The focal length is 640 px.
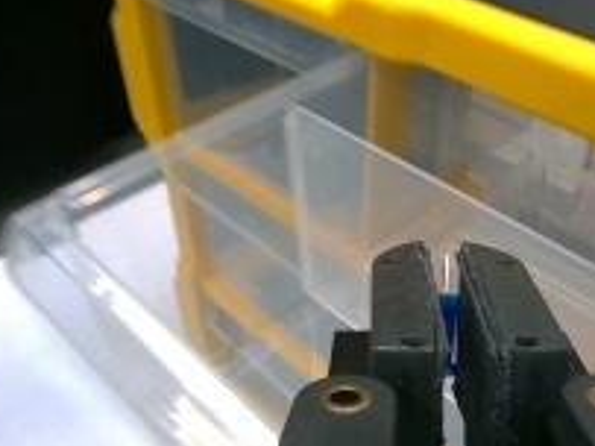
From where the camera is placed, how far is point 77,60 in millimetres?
1509

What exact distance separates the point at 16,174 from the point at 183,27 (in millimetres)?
1412

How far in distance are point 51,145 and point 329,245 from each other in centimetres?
150.4

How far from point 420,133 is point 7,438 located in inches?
14.28

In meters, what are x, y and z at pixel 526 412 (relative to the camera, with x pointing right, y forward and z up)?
(0.027, 0.073, -0.023)

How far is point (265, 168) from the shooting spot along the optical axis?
0.184 metres

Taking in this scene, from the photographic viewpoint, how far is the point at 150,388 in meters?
0.115

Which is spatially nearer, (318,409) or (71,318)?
(318,409)

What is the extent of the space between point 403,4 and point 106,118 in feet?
5.109

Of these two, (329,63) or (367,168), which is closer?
(367,168)

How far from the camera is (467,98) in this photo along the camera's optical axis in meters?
0.192

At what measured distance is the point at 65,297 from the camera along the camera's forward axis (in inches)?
5.23

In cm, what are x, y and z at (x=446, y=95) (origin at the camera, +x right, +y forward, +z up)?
(4.7, 19.6, 4.0)

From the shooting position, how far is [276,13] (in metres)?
0.209

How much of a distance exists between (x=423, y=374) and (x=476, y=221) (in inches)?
2.92

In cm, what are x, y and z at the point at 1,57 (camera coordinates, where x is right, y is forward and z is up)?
(-59.0, 140.4, 33.3)

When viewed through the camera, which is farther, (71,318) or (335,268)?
(335,268)

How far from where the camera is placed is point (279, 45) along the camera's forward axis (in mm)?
210

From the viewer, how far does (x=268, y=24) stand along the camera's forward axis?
21.2 centimetres

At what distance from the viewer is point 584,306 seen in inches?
5.09

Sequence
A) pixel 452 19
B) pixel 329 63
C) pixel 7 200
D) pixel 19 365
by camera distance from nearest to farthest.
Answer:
pixel 452 19 → pixel 329 63 → pixel 19 365 → pixel 7 200

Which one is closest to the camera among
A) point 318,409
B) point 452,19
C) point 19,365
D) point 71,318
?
point 318,409

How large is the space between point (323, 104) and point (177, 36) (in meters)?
0.113
